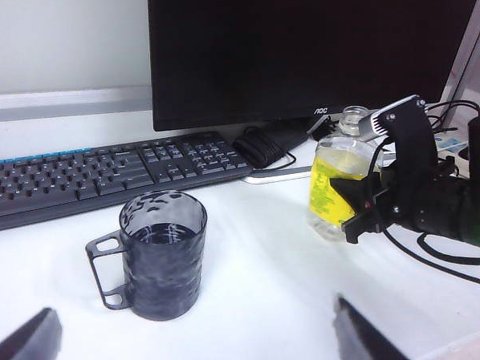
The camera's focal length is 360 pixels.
> How far in the gripper's pointing direction does the black keyboard at (24, 191) lie beyond the fingertips? Roughly is fine. Spell it out.
Twelve inches
> how far forward must the claw go to be level with the bottle at (343, 155)
Roughly is fine. Spell it out.
Twelve inches
> Looking at the image, how far left or right of the fingertips is the bottle at (343, 155)? Roughly is fine. Spell it out.
Five inches to the right
